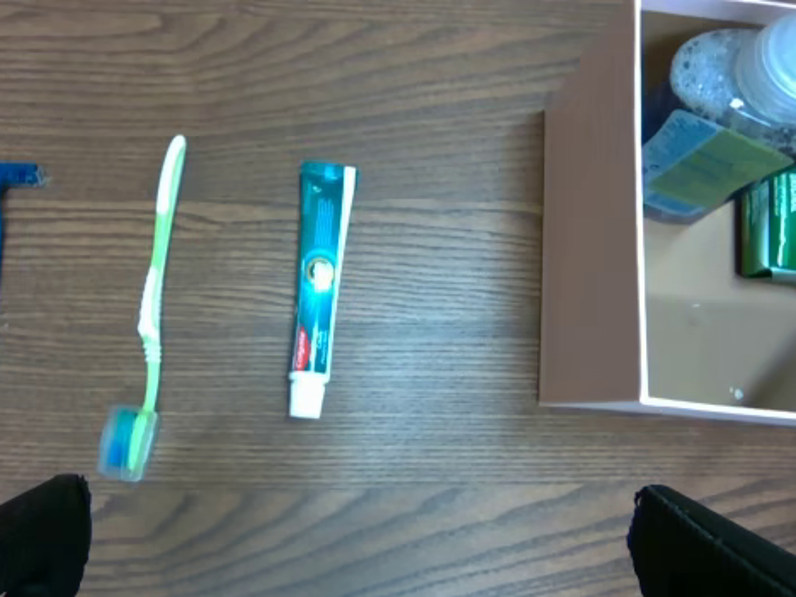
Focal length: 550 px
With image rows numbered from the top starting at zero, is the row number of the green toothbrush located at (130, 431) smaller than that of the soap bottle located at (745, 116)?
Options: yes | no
no

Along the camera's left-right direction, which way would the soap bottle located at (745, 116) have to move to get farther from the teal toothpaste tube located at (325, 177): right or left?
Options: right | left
right

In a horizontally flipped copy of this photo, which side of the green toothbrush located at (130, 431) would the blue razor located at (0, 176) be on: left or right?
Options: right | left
right

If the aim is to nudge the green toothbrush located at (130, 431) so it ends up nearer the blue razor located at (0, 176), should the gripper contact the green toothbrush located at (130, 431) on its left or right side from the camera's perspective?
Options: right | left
right

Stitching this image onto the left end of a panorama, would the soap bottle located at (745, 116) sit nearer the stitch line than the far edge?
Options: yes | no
yes

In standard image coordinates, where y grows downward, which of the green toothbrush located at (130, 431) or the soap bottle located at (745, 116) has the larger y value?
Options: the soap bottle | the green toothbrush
the green toothbrush

